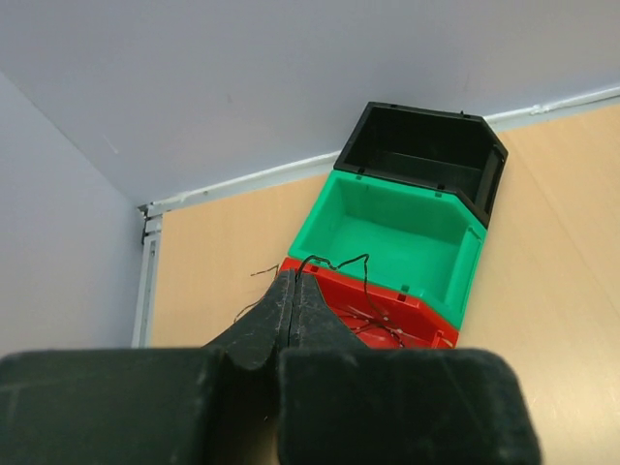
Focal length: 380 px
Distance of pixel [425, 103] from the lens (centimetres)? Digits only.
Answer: 51.4
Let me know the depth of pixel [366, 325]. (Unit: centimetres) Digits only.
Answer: 40.7
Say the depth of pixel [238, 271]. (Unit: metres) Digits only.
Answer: 0.485
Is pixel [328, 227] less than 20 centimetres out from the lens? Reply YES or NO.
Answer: NO.
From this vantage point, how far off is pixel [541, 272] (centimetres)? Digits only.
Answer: 40.8
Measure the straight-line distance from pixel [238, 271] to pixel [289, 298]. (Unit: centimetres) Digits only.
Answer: 38.4
